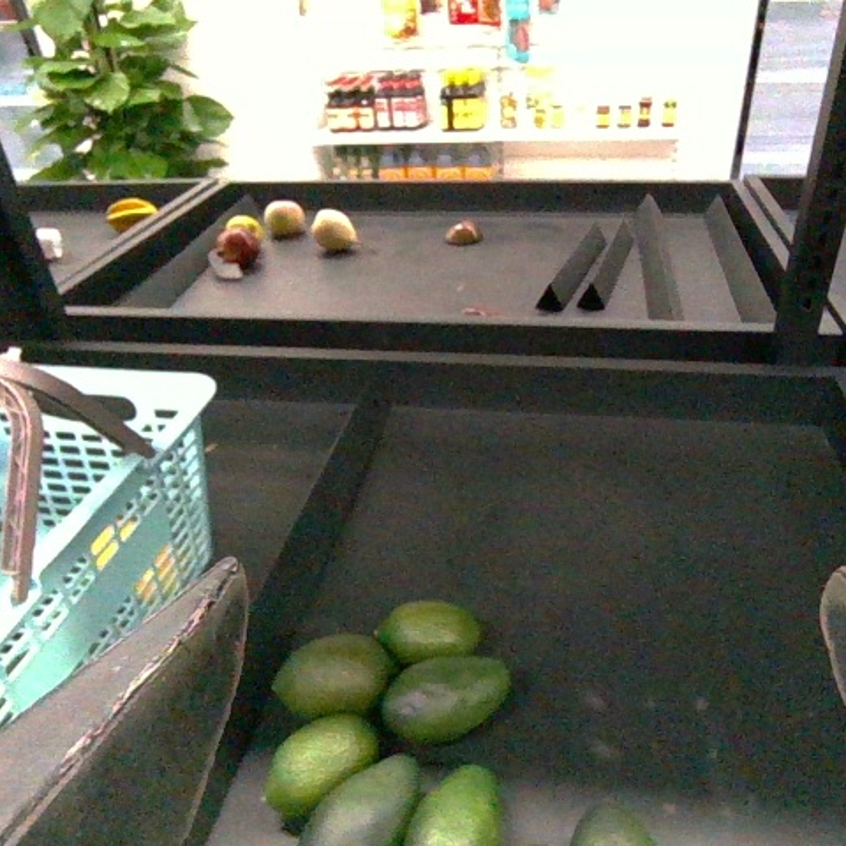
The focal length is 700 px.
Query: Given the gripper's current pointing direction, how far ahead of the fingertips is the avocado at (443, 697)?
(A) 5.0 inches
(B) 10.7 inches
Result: (B) 10.7 inches
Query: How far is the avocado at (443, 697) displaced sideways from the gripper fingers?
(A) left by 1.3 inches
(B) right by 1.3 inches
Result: (A) left by 1.3 inches
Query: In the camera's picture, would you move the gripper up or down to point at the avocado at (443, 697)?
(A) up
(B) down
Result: (B) down
